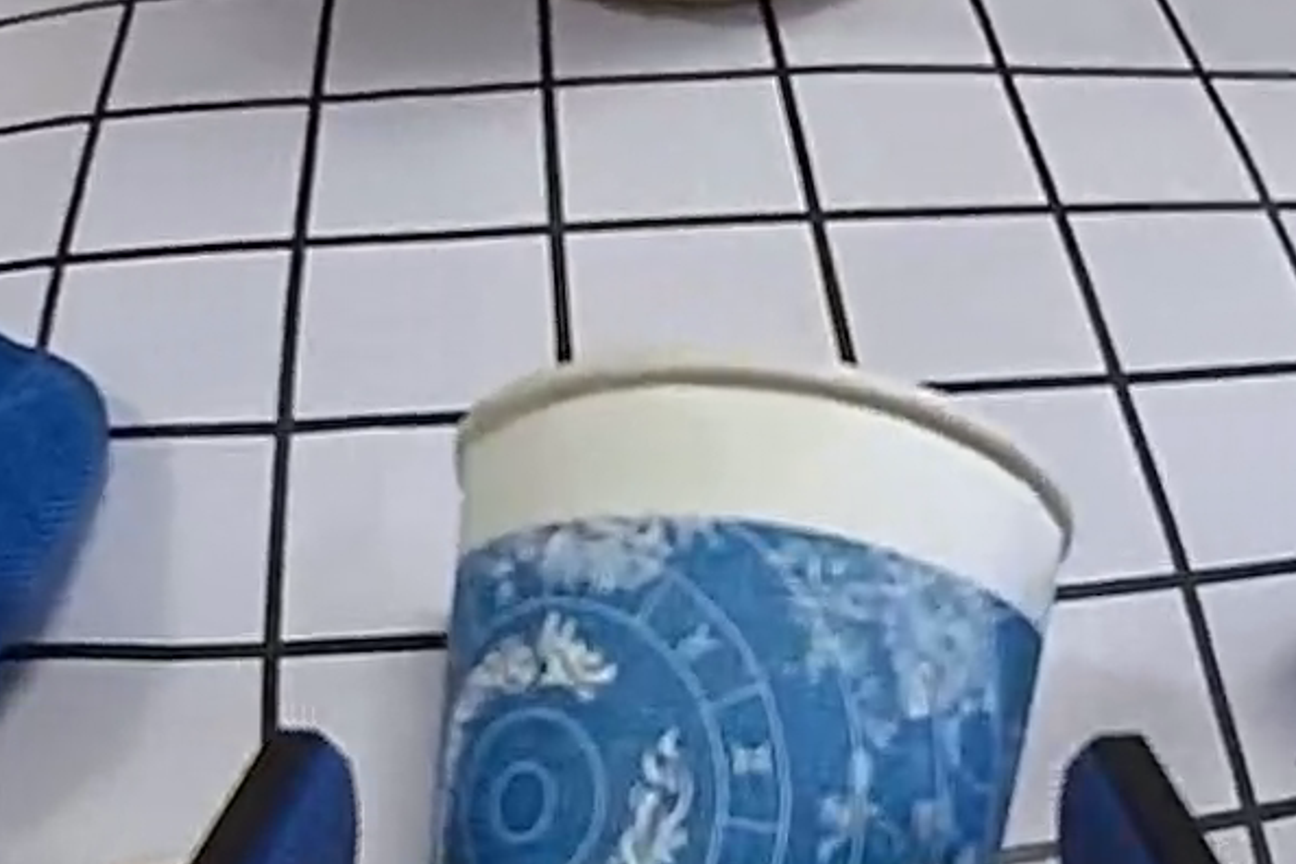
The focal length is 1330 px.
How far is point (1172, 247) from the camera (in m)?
0.23
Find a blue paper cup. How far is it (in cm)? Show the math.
Pixel: (749, 614)
Endpoints: (439, 787), (1002, 824)
Size in the image = sqrt((1002 - 439)^2 + (824 - 787)^2) = 564 px
Physical size ≈ 5.6 cm
Depth = focal length * physical size / size in the image = 1330 * 5.6 / 564 = 13.2 cm
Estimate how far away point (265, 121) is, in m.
0.24
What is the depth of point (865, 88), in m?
0.25
